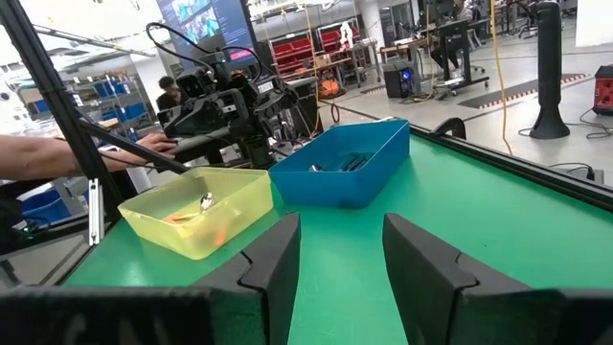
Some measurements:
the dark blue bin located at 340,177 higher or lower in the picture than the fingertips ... higher
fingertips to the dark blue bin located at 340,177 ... 39 centimeters
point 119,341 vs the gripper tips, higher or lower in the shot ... lower
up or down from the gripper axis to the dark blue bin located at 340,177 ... down
